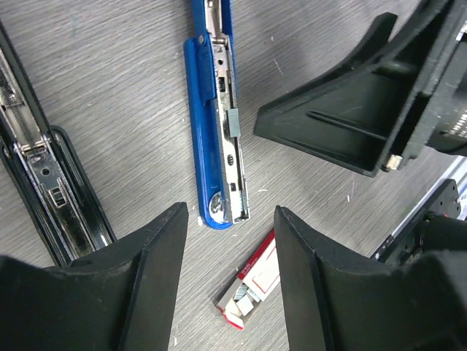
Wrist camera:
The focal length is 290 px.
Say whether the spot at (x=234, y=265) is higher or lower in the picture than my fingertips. Lower
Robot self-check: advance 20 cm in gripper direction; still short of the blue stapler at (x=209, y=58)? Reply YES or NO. NO
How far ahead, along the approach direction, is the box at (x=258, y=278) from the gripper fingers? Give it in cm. 1.2 cm
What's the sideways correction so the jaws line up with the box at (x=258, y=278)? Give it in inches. Right: 1.0 in
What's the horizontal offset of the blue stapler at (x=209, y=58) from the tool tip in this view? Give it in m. Left: 0.015 m
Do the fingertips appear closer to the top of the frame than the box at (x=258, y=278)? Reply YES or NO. YES
